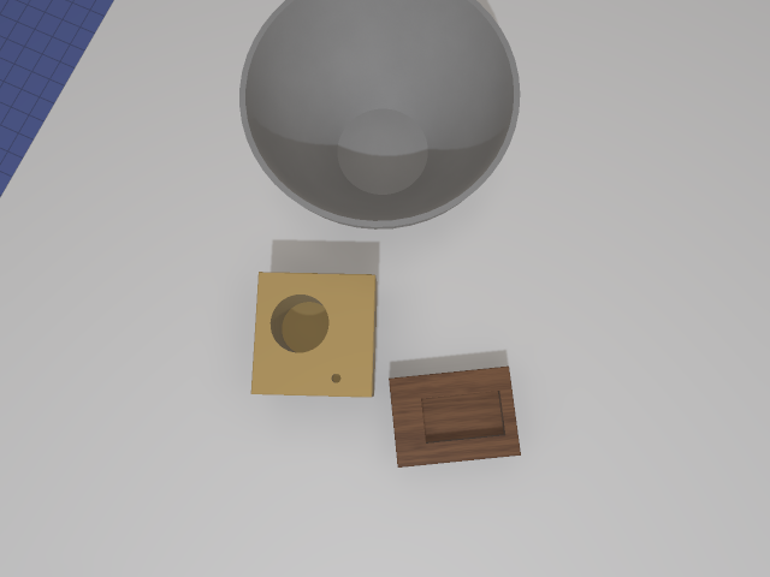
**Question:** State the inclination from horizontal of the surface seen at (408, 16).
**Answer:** 66 degrees

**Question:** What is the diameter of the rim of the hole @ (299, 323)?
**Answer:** 3.2 centimeters

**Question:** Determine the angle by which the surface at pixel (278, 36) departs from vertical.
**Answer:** 13 degrees

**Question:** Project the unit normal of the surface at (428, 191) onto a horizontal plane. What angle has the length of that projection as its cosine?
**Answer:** 33 degrees

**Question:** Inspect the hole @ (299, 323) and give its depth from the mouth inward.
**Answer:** 3.1 centimeters

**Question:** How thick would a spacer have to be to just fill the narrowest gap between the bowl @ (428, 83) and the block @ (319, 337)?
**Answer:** 2.8 centimeters

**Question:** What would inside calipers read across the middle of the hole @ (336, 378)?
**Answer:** 0.5 centimeters

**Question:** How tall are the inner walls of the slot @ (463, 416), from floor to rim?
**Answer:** 0.6 centimeters

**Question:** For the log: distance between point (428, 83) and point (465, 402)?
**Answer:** 19.2 centimeters

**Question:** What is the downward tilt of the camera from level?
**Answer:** 81 degrees

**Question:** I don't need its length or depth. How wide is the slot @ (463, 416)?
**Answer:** 2.5 centimeters

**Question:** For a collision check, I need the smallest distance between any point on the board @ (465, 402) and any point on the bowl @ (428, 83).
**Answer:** 8.8 centimeters

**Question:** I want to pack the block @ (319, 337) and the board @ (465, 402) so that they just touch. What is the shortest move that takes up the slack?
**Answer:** 0.8 centimeters

